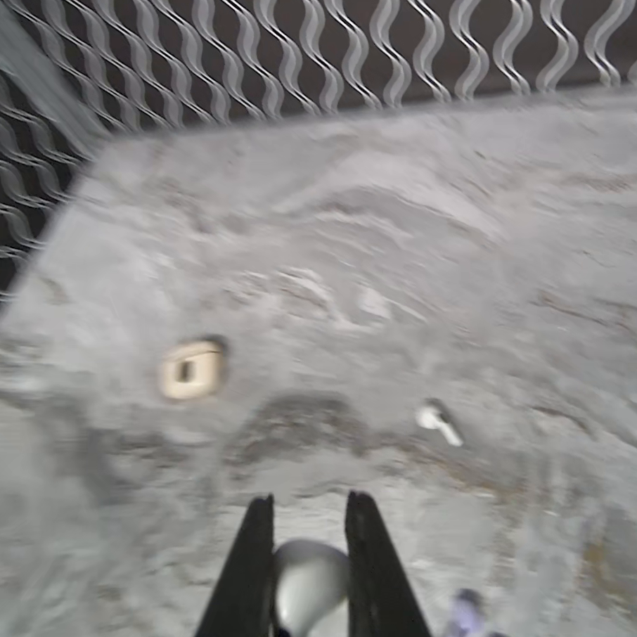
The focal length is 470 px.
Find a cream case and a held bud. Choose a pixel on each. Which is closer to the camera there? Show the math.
Cream case: at (192, 370), depth ≈ 41.1 cm
Held bud: at (308, 575), depth ≈ 8.7 cm
Depths: 8.7 < 41.1
Answer: held bud
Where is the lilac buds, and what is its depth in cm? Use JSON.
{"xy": [464, 619], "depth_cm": 27.5}
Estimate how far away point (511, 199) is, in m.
0.422
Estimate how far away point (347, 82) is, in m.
0.568
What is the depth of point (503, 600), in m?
0.278
